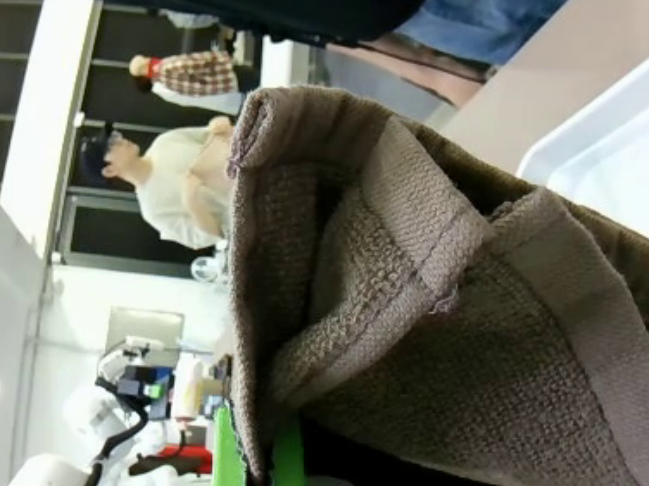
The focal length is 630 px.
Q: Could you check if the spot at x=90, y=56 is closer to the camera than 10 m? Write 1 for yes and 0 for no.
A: 1
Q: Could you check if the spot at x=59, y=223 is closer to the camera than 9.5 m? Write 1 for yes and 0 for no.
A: 1
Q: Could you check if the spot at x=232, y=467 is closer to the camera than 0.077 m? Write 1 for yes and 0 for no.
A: 0
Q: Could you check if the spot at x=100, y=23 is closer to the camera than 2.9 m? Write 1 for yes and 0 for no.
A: 0
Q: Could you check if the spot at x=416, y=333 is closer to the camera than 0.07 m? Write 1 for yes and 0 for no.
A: 0
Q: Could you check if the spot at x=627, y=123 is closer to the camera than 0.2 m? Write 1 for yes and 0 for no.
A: 0
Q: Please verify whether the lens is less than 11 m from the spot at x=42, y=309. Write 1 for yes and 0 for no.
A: 1
